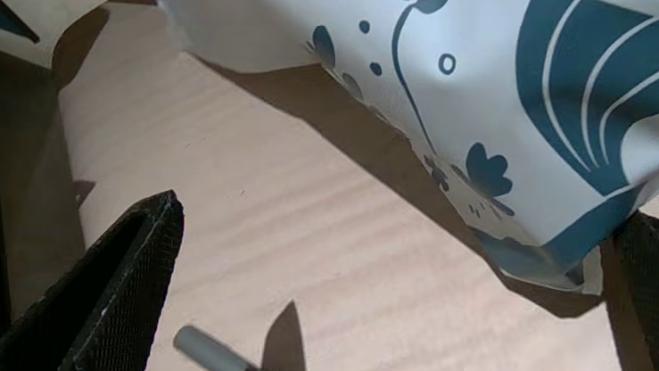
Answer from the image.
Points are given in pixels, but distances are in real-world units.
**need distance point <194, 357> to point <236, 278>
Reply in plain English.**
It's about 2.9 cm.

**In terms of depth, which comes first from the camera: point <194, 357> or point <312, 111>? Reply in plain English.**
Should be point <194, 357>.

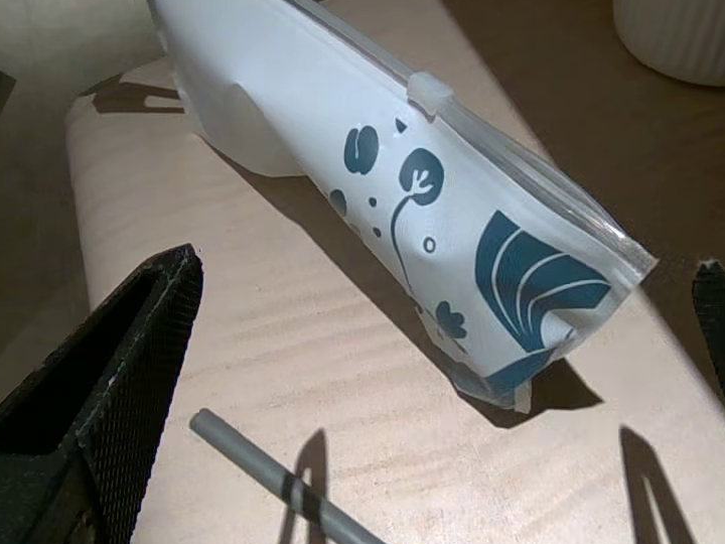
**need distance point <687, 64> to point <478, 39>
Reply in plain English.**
It's about 9.9 cm.

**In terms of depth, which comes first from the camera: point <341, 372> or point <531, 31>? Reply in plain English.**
Should be point <341, 372>.

